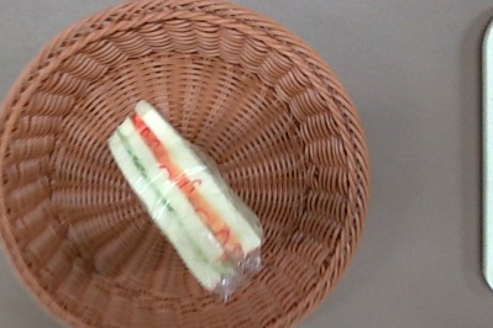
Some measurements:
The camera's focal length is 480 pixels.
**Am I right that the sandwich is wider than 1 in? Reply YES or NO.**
YES

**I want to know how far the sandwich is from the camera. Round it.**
I'd estimate 13 in.

